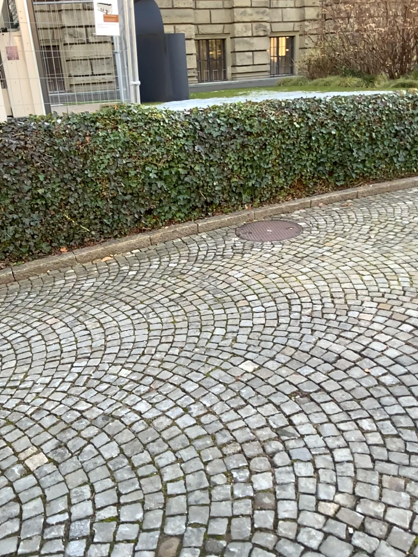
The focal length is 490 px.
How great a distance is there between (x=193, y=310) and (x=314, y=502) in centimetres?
201

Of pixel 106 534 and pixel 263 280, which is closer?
pixel 106 534

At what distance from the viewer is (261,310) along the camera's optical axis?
3.76m

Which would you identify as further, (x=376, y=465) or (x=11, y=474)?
(x=11, y=474)

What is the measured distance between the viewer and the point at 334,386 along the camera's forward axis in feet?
9.23

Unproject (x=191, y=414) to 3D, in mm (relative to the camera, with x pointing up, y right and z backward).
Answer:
(-750, -95, -2698)

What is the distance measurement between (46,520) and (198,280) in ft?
8.49

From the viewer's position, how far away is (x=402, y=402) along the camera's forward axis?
2.64 metres

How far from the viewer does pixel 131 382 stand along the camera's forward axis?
3.04m

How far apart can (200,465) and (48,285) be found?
2.89 m

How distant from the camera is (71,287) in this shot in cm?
454

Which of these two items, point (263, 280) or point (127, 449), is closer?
point (127, 449)

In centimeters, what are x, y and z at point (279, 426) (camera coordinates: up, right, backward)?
(-76, 36, -253)

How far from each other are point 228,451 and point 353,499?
615mm

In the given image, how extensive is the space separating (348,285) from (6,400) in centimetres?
269

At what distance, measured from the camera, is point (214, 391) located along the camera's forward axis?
9.45 feet

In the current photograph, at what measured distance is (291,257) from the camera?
4.69m

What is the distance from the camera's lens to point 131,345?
346 cm

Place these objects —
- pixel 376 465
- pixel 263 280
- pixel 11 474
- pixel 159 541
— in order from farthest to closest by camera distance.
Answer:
pixel 263 280 → pixel 11 474 → pixel 376 465 → pixel 159 541

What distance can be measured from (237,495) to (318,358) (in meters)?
1.21

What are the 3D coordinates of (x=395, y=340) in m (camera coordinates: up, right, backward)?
(-0.41, 1.22, -3.21)

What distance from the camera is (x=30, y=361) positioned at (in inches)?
133

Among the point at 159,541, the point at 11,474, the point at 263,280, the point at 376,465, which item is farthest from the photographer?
the point at 263,280
